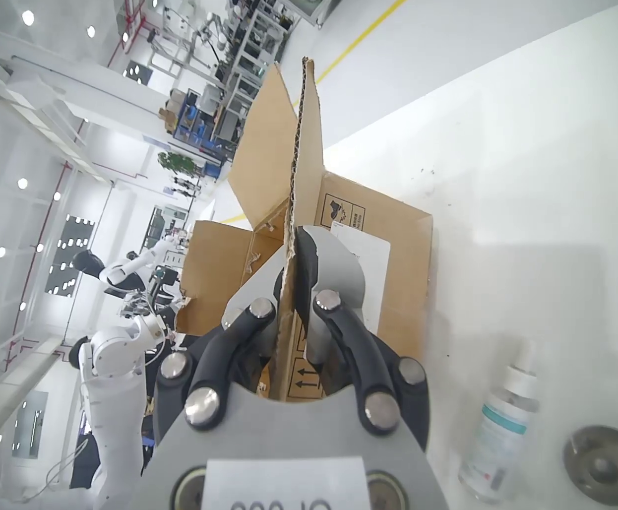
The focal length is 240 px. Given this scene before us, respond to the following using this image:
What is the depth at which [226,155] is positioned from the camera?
16.695 feet

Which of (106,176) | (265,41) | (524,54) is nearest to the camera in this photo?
(524,54)

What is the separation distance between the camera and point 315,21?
2655 millimetres

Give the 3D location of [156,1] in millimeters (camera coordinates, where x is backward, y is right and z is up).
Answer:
(-4908, -3695, 6179)

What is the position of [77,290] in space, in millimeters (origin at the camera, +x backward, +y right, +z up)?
(-6361, -6729, -1053)

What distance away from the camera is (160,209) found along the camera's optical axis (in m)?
6.719

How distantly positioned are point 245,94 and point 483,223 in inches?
208.28

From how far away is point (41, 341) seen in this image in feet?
19.783

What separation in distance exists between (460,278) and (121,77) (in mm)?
7183

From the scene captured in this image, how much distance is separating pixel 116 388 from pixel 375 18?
2.695 metres

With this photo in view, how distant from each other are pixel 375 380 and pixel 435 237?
306mm

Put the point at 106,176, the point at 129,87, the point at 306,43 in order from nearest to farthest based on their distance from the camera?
the point at 306,43 → the point at 129,87 → the point at 106,176

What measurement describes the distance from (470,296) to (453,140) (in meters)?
0.221

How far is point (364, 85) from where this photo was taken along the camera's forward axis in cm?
168.0

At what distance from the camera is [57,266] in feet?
19.913

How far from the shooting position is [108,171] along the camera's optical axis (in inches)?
247.77

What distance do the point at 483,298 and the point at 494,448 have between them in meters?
0.137

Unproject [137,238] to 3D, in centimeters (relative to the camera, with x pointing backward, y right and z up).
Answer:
(-666.6, -508.5, 45.2)

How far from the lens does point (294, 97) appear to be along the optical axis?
288.9cm

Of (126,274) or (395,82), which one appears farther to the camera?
(126,274)

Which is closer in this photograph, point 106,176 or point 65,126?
point 65,126

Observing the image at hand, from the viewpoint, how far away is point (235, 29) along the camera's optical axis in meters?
3.783

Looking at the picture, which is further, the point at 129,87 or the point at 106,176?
the point at 106,176
